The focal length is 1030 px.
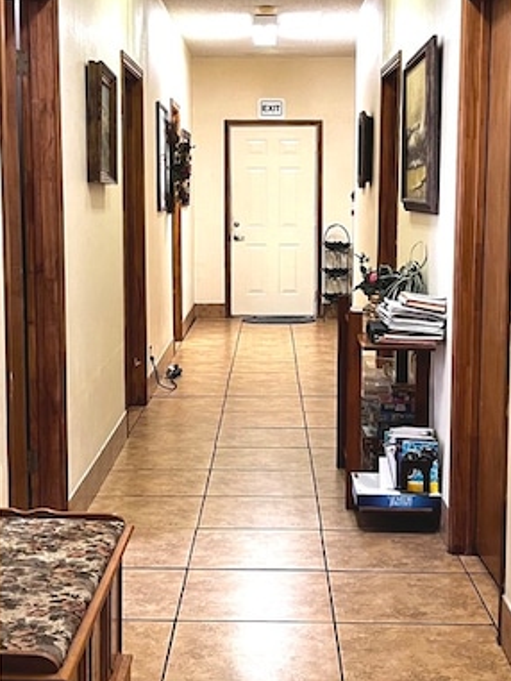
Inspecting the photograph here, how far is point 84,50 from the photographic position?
427cm

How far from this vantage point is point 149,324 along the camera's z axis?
21.7ft

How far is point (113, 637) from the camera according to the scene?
8.48 feet

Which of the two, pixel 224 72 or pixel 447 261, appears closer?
pixel 447 261

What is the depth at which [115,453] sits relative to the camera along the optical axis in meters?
5.06

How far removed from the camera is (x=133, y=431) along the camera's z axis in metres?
5.69

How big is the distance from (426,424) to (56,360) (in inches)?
65.7

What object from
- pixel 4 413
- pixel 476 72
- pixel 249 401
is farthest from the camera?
pixel 249 401

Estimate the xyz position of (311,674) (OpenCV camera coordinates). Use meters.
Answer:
(0.15, 0.91, 2.83)

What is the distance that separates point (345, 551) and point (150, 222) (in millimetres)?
3442

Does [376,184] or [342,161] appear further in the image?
[342,161]

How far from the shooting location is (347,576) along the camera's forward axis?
11.7 feet

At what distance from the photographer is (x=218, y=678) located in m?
2.80

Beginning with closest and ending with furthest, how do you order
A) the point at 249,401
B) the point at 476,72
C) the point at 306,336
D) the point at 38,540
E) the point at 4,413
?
the point at 38,540, the point at 4,413, the point at 476,72, the point at 249,401, the point at 306,336

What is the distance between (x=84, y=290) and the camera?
4.28 metres

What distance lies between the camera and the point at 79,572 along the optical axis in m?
2.25

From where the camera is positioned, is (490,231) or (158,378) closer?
(490,231)

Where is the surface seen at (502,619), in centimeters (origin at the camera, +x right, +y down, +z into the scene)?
(72, 81, 300)

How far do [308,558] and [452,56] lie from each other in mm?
1939

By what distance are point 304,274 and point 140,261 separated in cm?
484

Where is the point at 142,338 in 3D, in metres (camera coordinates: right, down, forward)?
(-0.68, -0.01, 6.21)

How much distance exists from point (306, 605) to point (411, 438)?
3.57 feet

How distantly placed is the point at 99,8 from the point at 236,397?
280cm
